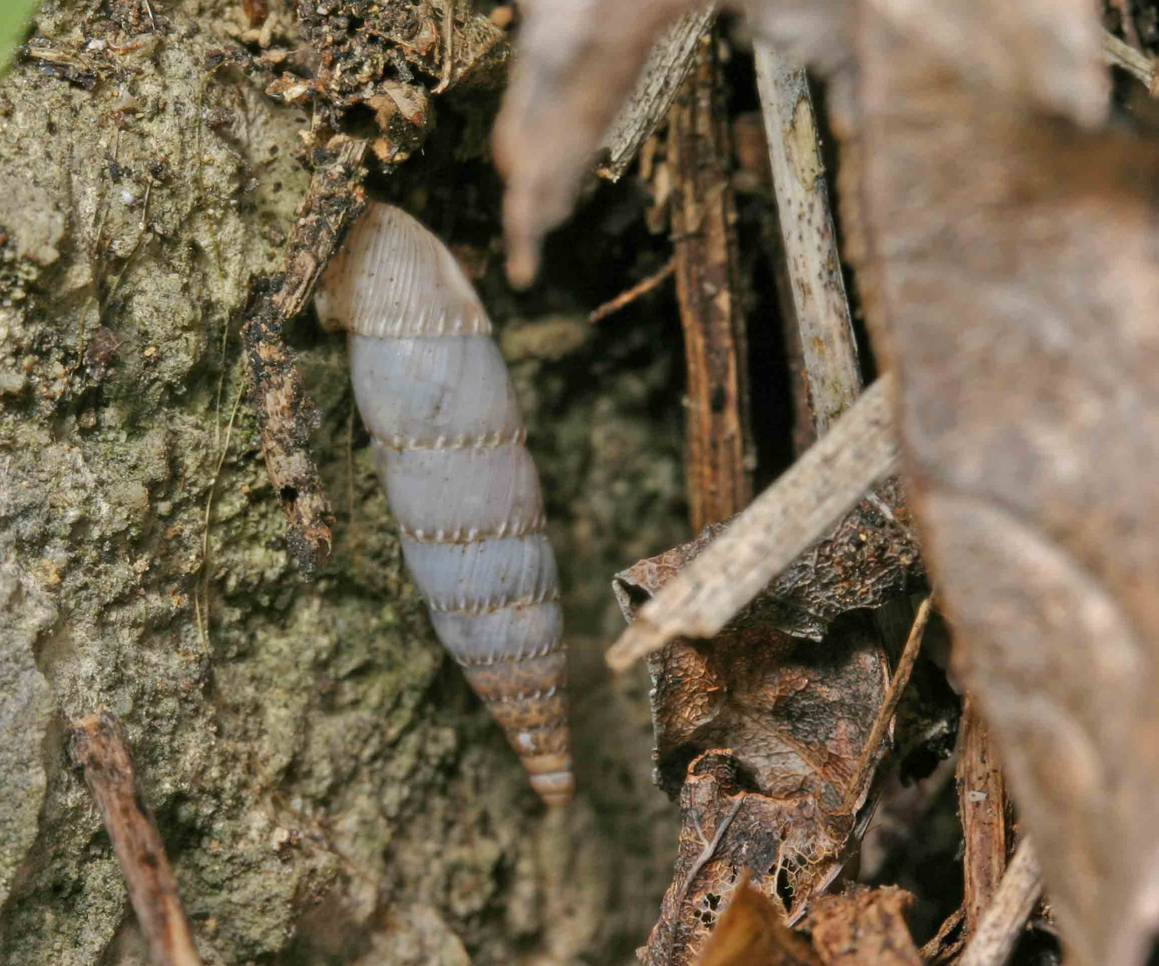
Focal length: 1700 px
Is the spot at (1006, 336) nearer to the point the photo was taken from than the splintered wood near (710, 299)? Return a boolean.
=> True
Depth estimate for the elongated spiral shell near (455, 477), please. I need it in cm. Round it. Number only.
=> 5
If I'm looking through this camera, how far away is the thin twig near (809, 236)? I need it in cm. Round it. Number only.
=> 5
is the spot at (560, 371) further away than 10 cm from cam
Return a boolean.
=> False
From the camera, how far is the spot at (268, 507)? I need it in cm. Round it. Number only.
=> 5
Check: the spot at (1060, 219) nearer than 5 cm to camera? Return a boolean.
=> True
